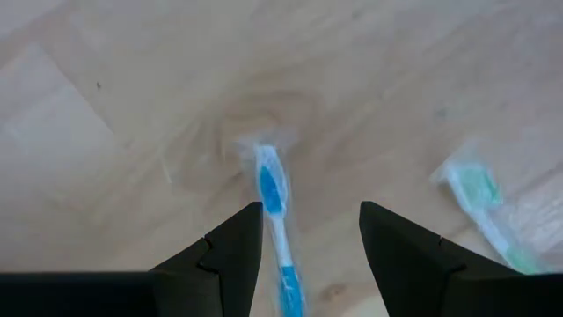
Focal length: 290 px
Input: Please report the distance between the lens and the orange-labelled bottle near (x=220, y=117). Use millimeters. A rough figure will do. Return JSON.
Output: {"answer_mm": null}
Input: Locate a slim blue-and-white wrapped toothbrush and estimate the distance from the camera (millimeters). Return JSON.
Output: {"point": [274, 211], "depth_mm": 152}
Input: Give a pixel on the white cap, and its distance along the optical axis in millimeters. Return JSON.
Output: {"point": null, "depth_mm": null}
Input: How far does the camera sit from the spot at pixel (x=59, y=280)? Use millimeters. A rough figure will do. Return JSON.
Output: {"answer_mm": 36}
Input: The spot at pixel (x=385, y=189) is how far from the spot at pixel (x=376, y=178)? Use millimeters. A rough figure will do. Return JSON.
Output: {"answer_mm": 9}
